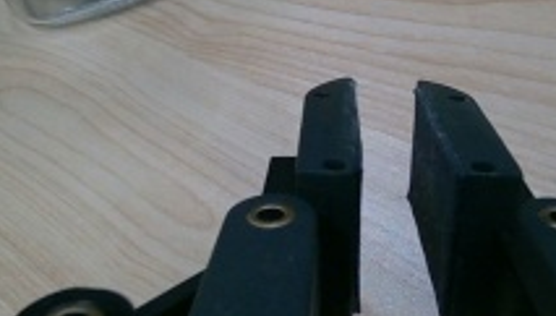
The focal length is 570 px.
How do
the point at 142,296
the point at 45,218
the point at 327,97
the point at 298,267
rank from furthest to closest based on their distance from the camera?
1. the point at 45,218
2. the point at 142,296
3. the point at 327,97
4. the point at 298,267

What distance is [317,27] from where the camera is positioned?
0.658 ft

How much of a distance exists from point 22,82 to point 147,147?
6.5 centimetres

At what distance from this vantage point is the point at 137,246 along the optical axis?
15.9 cm

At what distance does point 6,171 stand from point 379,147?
0.378ft

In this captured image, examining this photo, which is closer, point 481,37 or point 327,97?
point 327,97

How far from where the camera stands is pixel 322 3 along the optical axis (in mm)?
209

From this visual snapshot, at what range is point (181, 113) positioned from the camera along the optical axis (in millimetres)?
187

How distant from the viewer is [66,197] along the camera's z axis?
174 mm

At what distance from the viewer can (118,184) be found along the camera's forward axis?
0.174 metres

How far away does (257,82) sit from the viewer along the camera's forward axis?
189mm

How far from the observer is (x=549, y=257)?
0.061m

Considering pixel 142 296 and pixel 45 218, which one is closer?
pixel 142 296

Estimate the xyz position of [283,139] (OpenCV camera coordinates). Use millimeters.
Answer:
(2, -6, 171)

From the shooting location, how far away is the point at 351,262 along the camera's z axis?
0.262ft

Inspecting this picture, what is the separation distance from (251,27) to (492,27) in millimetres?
86

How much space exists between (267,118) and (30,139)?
0.078 meters

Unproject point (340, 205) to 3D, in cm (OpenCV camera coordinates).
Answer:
(0.9, 0.6, 7.7)

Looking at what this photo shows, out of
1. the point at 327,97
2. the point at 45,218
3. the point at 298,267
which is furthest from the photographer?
the point at 45,218

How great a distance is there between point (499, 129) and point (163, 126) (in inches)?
4.07

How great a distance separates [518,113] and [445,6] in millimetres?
56

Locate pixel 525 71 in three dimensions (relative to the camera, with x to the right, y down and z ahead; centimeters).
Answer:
(7.8, -2.7, 16.8)

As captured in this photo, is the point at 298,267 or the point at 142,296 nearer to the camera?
the point at 298,267
